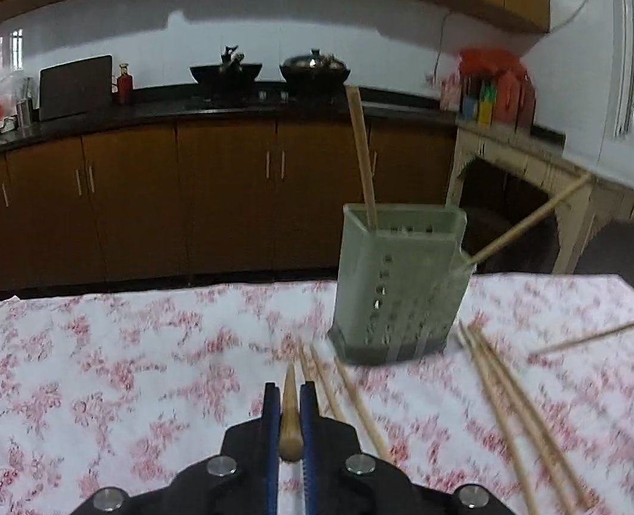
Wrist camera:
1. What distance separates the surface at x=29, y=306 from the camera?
Maybe 37.3 centimeters.
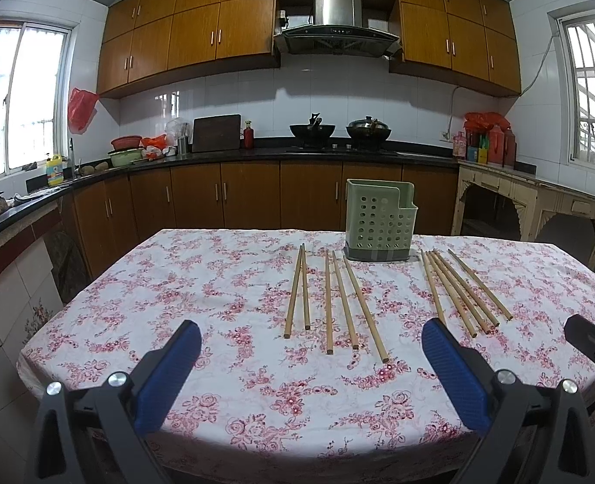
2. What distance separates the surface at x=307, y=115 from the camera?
Maybe 196.1 centimeters.
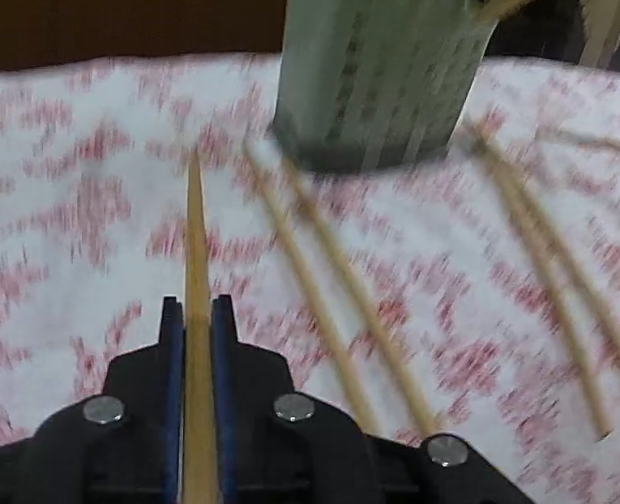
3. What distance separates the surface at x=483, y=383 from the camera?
Maybe 23.5 centimeters.
